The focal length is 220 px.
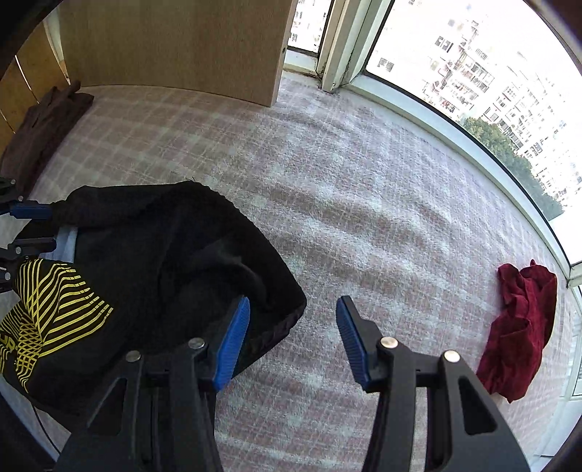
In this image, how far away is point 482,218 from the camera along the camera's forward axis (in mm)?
202

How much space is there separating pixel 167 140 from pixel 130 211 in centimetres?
8.0

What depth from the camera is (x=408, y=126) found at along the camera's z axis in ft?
0.746

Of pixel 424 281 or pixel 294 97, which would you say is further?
pixel 294 97

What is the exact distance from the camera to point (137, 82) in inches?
7.71

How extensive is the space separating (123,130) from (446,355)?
1.054 ft

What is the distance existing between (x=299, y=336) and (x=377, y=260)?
0.081 metres

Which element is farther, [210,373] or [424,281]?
[424,281]

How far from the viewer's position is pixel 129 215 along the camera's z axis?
14.3 cm

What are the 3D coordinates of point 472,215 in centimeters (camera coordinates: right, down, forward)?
(21.3, -3.0, 19.9)

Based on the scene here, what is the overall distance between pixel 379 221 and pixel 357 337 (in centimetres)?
11.6

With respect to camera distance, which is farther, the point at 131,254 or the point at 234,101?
the point at 234,101

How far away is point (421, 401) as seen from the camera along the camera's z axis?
12.9 cm

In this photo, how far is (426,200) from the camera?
0.622 ft

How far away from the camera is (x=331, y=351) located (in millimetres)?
139

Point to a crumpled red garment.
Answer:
(520, 327)

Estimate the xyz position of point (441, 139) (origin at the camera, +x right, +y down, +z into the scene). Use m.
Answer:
(0.203, -0.137, 0.230)

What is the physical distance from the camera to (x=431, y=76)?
18.7 centimetres
